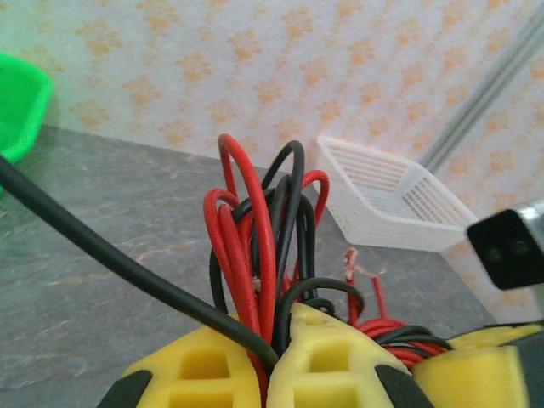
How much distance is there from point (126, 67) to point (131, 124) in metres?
0.098

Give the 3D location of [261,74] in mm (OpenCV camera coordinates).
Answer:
(-12, -234, 597)

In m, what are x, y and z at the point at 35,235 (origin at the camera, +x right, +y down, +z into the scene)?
(-0.267, 0.036, 0.381)

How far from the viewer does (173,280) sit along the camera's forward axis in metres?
0.413

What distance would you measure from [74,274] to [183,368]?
1.185 ft

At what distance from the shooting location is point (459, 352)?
0.464ft

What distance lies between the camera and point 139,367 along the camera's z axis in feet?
0.211

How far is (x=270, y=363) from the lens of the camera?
6.5 centimetres

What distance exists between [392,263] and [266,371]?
633mm

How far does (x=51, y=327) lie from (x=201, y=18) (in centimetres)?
46.2

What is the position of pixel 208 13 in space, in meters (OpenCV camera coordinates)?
(-0.091, -0.294, 0.509)

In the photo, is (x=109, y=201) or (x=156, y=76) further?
(x=156, y=76)

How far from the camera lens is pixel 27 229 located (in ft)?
1.256

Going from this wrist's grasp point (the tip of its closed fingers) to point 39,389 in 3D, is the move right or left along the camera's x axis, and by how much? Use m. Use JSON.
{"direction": "left", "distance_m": 0.191}

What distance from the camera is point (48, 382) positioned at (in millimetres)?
281

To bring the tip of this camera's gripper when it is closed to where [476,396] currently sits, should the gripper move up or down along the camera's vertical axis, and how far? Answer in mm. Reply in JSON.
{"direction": "down", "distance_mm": 37}

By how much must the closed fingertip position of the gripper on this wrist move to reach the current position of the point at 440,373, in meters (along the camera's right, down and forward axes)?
(0.068, 0.032, 0.038)

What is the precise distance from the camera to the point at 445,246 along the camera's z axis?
2.345 feet

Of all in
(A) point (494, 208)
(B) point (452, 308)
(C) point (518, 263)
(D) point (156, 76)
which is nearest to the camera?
(C) point (518, 263)

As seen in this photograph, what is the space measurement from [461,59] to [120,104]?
0.684 metres

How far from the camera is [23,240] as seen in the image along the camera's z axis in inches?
14.57

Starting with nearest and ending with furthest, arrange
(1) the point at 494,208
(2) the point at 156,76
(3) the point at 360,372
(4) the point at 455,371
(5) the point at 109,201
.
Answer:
(3) the point at 360,372 → (4) the point at 455,371 → (5) the point at 109,201 → (2) the point at 156,76 → (1) the point at 494,208

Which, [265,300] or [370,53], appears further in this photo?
[370,53]

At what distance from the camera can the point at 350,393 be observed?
59mm

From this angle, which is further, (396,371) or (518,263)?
(518,263)

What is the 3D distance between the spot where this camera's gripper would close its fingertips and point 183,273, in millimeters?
354

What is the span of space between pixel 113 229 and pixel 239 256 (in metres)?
0.410
